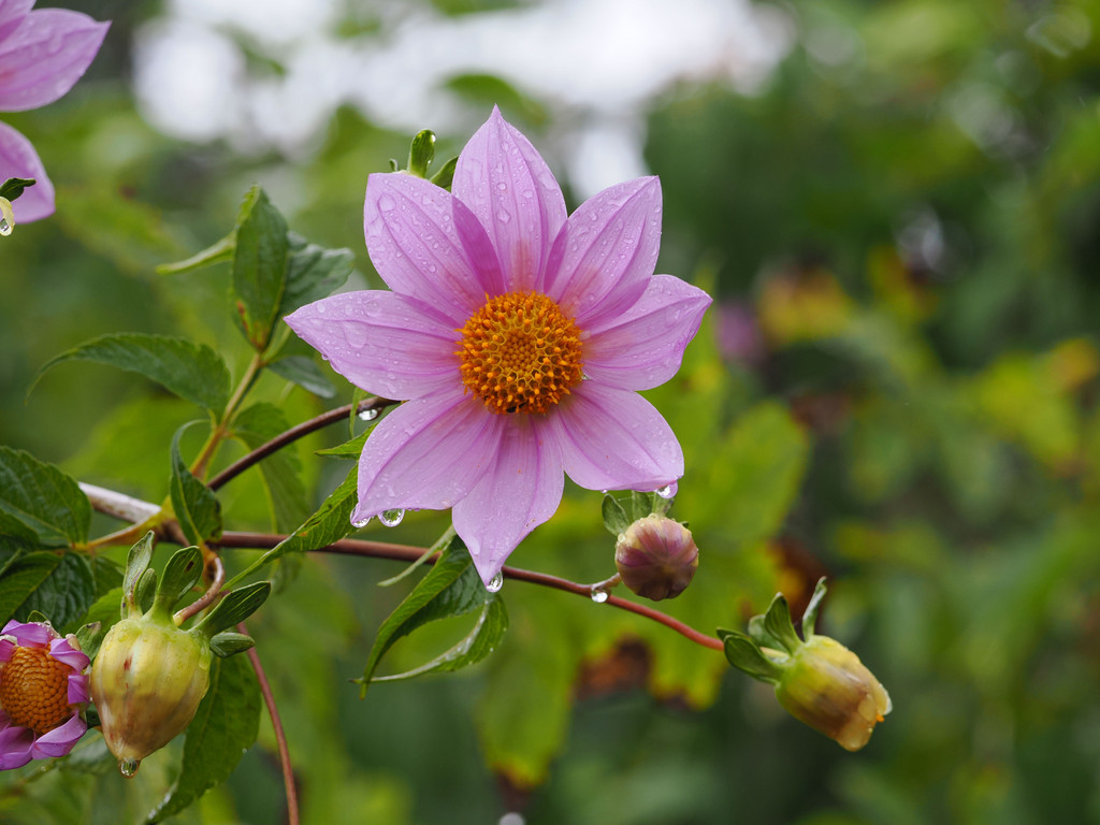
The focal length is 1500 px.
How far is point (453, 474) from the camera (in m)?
0.328
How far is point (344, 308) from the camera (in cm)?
32.2
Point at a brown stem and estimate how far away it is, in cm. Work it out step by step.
Pixel: (509, 572)
Edge pixels: (223, 533), (721, 642)
Size in the image = sqrt((721 - 223)^2 + (642 - 533)^2) = 510 px
True size: about 11.3 cm
Depth = focal length * true size / size in the image = 1500 * 11.3 / 510 = 33.2 cm
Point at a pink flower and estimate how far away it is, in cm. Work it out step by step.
Pixel: (508, 344)
Edge pixels: (486, 581), (524, 139)
Size in the image = sqrt((524 - 486)^2 + (581 - 139)^2) = 444 px
True size: about 9.8 cm
Depth = focal length * true size / size in the image = 1500 * 9.8 / 444 = 33.1 cm
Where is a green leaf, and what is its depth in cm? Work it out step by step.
Pixel: (158, 365)
Edge pixels: (48, 361), (227, 378)
Size in the image = sqrt((227 - 48)^2 + (378 - 361)^2) = 180 px
True size: about 4.2 cm
Depth = focal length * true size / size in the image = 1500 * 4.2 / 180 = 35.0 cm
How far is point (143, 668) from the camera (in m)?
0.285
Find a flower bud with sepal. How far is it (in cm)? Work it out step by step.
Pixel: (811, 674)
Edge pixels: (749, 623), (872, 726)
Size in the image = sqrt((872 - 749)^2 + (726 - 623)^2) = 160 px
True size: about 3.4 cm
Depth = focal length * true size / size in the image = 1500 * 3.4 / 160 = 31.9 cm
